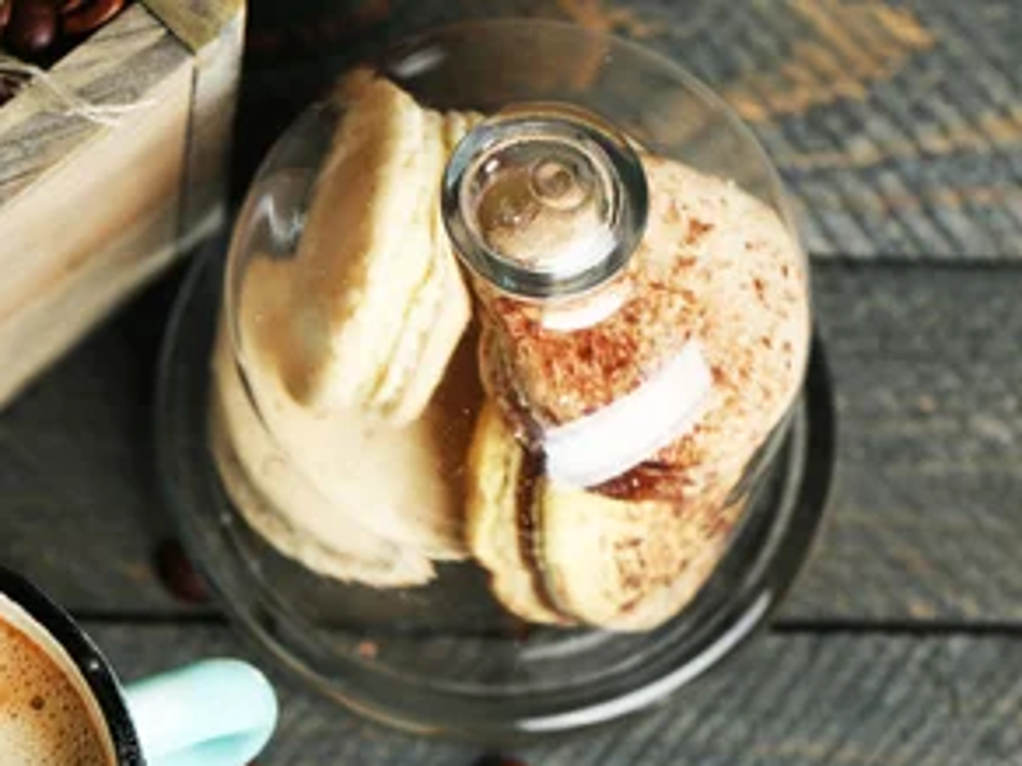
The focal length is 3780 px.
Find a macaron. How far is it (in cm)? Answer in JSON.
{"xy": [635, 410], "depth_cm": 50.0}
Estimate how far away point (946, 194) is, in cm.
57.1
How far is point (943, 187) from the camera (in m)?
0.57
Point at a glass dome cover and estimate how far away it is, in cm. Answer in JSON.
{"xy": [498, 386], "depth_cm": 49.8}
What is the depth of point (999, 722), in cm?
55.9
